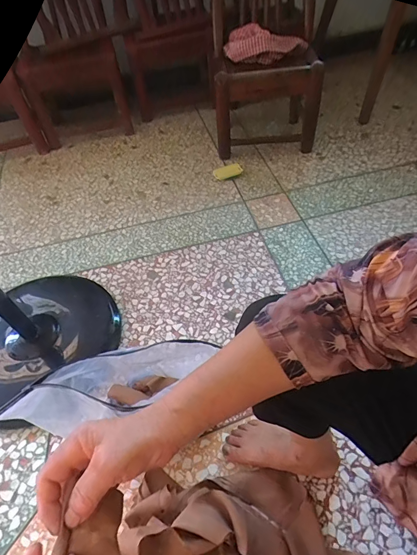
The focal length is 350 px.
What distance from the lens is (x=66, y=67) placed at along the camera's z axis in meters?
1.377

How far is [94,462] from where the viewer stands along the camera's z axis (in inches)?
10.63

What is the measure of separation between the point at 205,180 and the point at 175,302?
50.3 cm

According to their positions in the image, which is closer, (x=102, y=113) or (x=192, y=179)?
(x=192, y=179)

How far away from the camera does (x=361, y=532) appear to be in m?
0.634

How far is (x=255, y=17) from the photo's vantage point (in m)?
1.262

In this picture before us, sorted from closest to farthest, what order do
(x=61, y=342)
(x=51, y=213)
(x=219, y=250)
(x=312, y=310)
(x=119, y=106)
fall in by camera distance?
(x=312, y=310) < (x=61, y=342) < (x=219, y=250) < (x=51, y=213) < (x=119, y=106)

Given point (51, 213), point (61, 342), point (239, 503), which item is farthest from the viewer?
point (51, 213)

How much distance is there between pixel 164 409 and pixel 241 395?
0.073 meters

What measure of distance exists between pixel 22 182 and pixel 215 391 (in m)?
1.351

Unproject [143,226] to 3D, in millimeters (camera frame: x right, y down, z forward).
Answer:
(-212, -169, 1161)

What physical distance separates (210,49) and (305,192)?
673mm

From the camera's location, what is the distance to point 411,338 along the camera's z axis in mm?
288

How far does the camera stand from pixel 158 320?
94.3 cm

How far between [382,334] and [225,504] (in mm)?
495

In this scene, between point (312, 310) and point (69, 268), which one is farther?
point (69, 268)

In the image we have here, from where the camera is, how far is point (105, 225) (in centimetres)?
118.1

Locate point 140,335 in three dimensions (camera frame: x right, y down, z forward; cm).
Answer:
(-17.7, 15.1, 91.8)

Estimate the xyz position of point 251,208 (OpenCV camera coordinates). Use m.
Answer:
(0.140, -0.227, 1.153)

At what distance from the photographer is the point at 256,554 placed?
60.3cm

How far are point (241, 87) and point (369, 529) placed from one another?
1185 millimetres

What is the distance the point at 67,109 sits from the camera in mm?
1474

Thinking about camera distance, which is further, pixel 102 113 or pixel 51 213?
pixel 102 113
